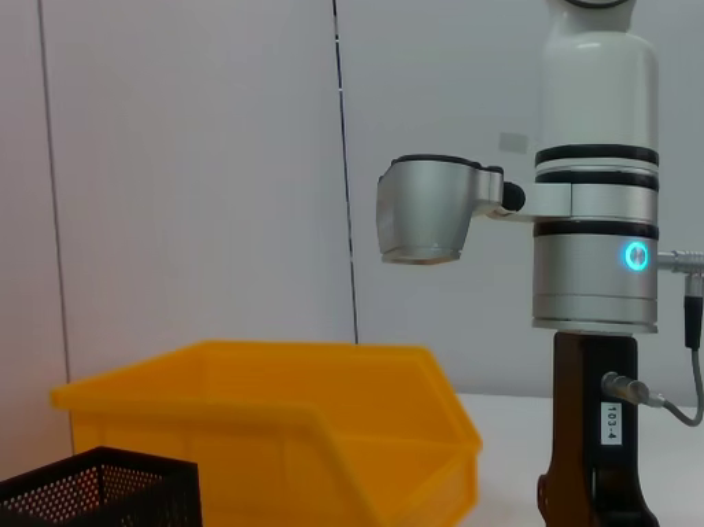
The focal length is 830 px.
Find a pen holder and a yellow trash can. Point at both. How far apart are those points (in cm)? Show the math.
Pen holder: at (96, 487), depth ~ 40.9 cm
Yellow trash can: at (276, 419), depth ~ 42.7 cm
Offset in the image plane ~ 8.8 cm
Depth offset = 42.7 - 40.9 = 1.8 cm
Total distance = sqrt(offset in the image plane**2 + depth offset**2) = sqrt(8.8**2 + 1.8**2) = 9.0 cm
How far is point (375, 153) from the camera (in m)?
0.925
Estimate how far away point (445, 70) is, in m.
0.895
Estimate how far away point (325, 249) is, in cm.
89.7
